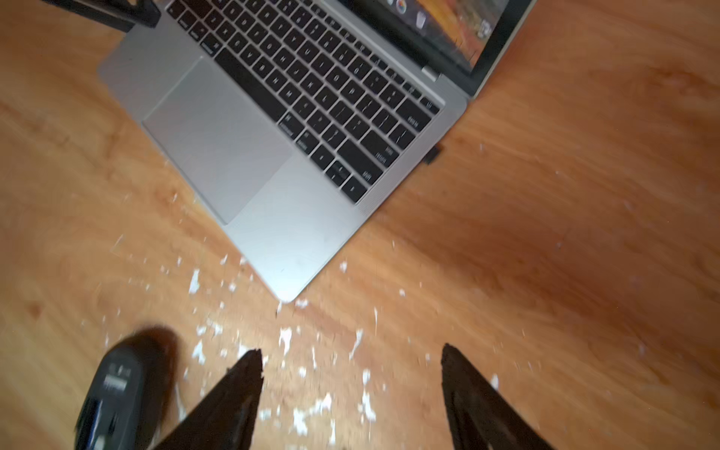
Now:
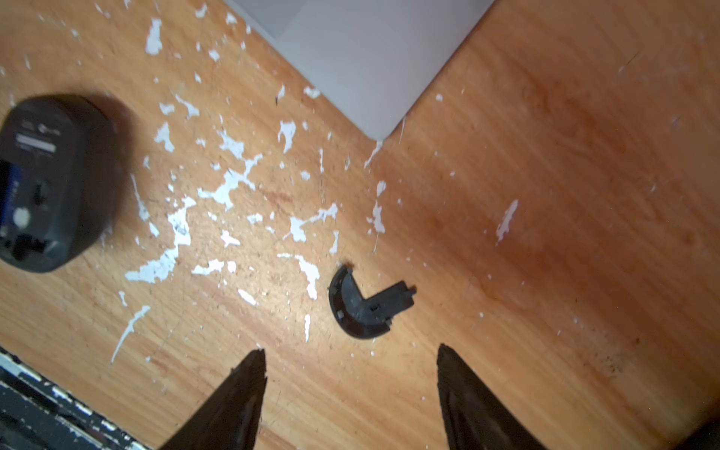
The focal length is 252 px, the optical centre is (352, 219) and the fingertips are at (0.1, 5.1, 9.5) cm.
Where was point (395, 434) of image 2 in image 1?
out of view
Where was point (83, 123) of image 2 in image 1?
[145, 360]
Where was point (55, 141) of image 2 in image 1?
[126, 379]
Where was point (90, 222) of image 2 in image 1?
[144, 433]
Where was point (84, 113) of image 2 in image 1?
[146, 350]
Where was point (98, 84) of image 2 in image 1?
[159, 318]
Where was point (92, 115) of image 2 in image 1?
[151, 350]
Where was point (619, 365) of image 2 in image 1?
out of view
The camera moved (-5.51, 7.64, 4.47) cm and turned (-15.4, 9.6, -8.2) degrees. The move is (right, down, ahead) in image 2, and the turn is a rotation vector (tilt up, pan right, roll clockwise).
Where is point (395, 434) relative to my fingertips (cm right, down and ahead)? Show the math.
In image 1: out of view, so can't triangulate
Estimated depth ~ 19.7 cm
Right of the camera ~ 3.3 cm
Down from the camera ~ 15.7 cm
From the fingertips = (right, down, depth) - fingertips = (3.3, 15.7, 19.7) - (0.1, 5.1, 9.5) = (3.2, 10.6, 10.2) cm
Would closing now pinch that exact spot? no
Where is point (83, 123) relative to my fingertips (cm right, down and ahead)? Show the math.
In image 1: (145, 360)
Lens distortion: small, but non-square pixels can throw off triangulation
Estimated depth ~ 14.4 cm
Right of the camera ~ -15.4 cm
Down from the camera ~ -5.1 cm
From the fingertips = (right, down, depth) - fingertips = (-15.4, -5.1, 14.4) - (0.1, 5.1, 9.5) = (-15.5, -10.2, 4.9) cm
Would closing now pinch that exact spot? no
